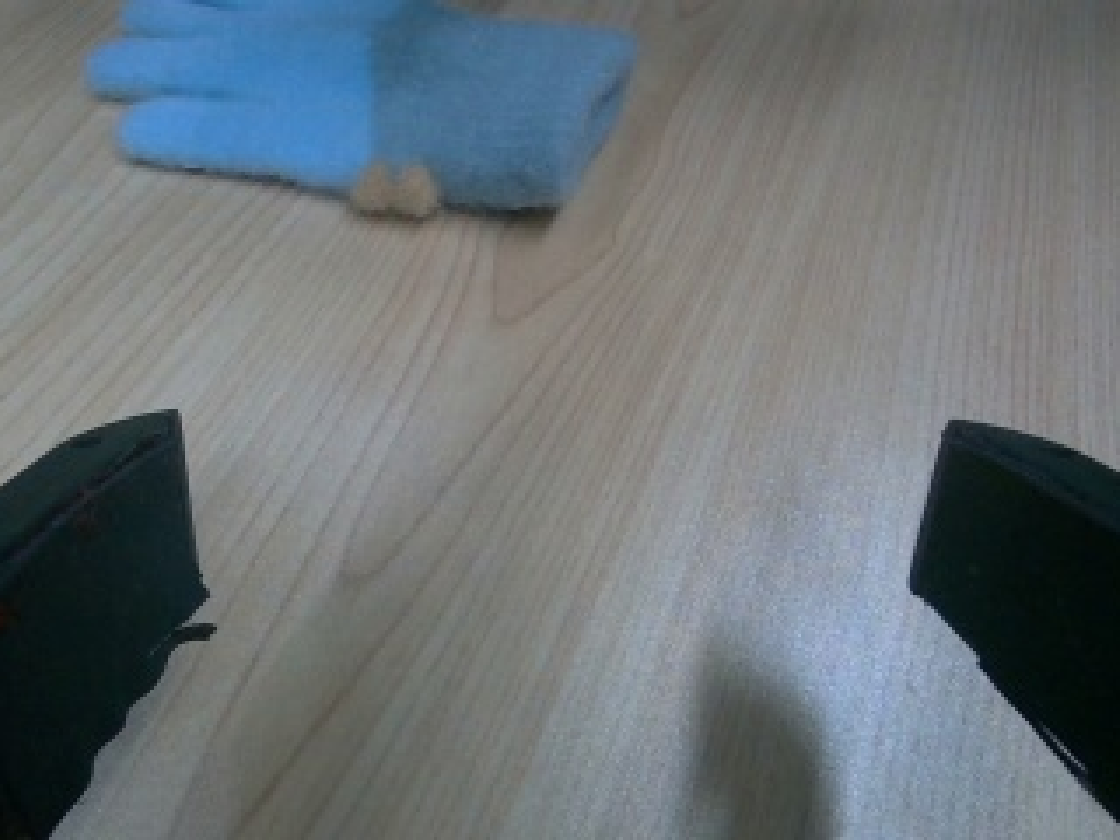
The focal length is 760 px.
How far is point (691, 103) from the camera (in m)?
0.191
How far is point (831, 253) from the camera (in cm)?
16.3
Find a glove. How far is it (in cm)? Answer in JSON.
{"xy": [404, 103], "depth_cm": 16.5}
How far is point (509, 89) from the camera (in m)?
0.161
